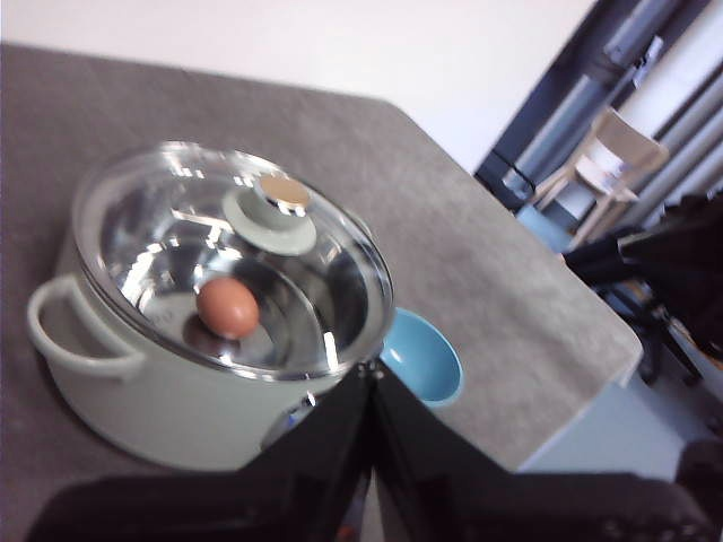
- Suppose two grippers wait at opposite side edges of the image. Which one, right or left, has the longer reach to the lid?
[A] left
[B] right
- [B] right
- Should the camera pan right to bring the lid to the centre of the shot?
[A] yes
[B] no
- [B] no
